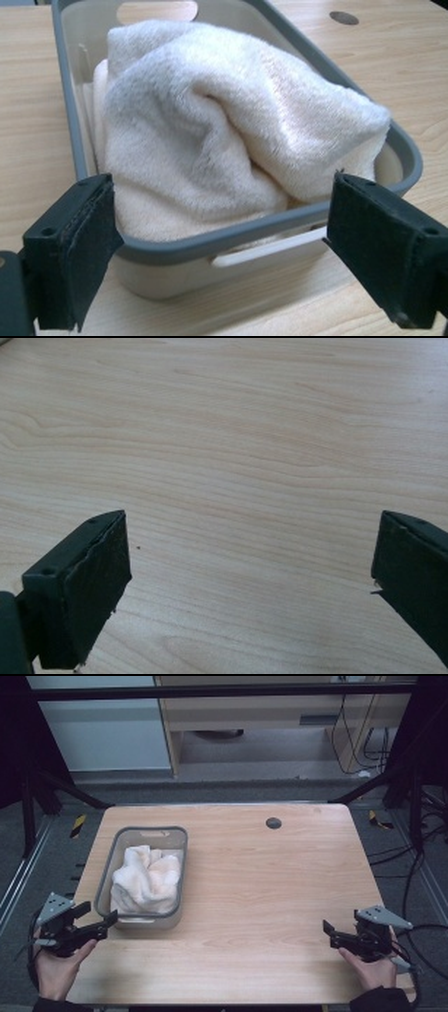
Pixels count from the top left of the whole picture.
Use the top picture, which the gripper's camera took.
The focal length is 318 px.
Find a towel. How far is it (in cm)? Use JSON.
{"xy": [224, 125], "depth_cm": 15.5}
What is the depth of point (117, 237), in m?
0.107
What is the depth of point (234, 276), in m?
0.211
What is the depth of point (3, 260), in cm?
6.4
